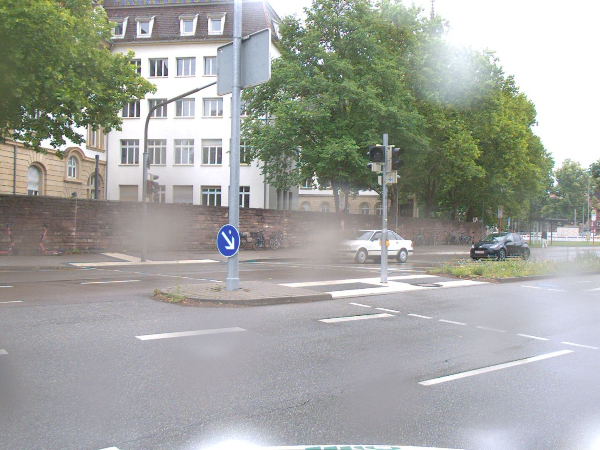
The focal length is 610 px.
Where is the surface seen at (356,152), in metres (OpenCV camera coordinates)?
(3.27, -3.96, 34.70)

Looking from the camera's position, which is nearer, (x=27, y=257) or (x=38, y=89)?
(x=38, y=89)

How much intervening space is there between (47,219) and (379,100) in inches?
796

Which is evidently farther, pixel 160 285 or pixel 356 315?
pixel 160 285

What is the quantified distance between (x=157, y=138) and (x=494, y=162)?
87.6 feet

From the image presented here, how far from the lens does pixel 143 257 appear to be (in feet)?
80.4

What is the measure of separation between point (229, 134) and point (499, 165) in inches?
830

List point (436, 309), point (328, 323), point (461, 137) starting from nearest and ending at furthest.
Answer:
point (328, 323), point (436, 309), point (461, 137)

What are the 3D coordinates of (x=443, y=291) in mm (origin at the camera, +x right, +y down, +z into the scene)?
(3201, 1405, 13385)

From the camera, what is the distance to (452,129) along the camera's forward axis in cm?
4275

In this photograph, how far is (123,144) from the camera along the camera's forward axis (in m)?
49.8

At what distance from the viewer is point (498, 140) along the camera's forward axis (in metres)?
44.1

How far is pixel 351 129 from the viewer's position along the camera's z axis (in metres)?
39.8

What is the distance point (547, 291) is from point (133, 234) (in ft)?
65.1

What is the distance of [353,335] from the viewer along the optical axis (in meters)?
8.09

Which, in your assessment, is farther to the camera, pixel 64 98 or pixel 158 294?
pixel 64 98

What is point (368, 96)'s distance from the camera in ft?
119

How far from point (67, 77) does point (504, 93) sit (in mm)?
32573

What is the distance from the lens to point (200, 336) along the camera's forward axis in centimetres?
758

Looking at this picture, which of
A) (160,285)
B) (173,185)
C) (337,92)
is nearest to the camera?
(160,285)

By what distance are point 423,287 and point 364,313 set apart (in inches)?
161

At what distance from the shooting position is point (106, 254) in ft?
86.5

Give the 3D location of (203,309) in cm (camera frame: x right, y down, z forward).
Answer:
(-155, 129, 976)
